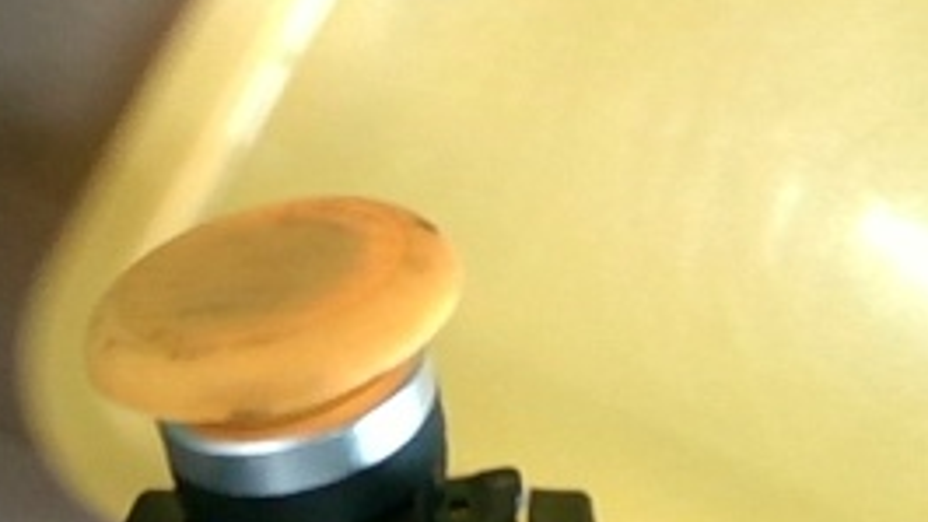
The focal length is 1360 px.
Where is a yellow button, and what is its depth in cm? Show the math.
Location: (267, 320)
Endpoints: (90, 356), (461, 282)
Size in pixels = √((461 - 90)² + (356 - 282)²) = 378 px
Actual size ≈ 3.9 cm
Depth = focal length × actual size / size in pixels = 1360 × 3.9 / 378 = 14.0 cm
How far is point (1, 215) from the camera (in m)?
0.241
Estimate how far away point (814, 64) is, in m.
0.291
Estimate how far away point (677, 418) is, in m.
0.295
